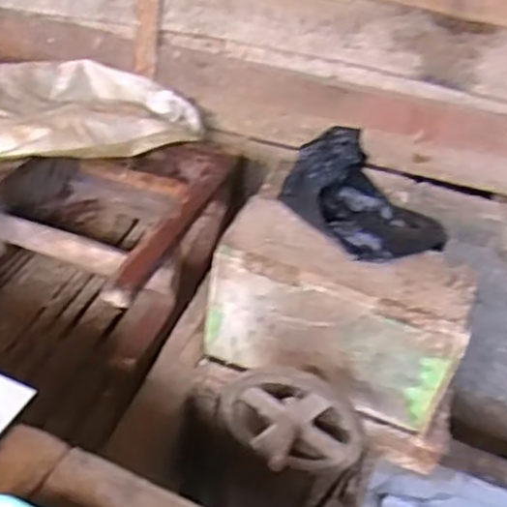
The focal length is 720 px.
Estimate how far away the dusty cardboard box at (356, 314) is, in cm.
107.6
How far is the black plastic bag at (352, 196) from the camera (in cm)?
103.7
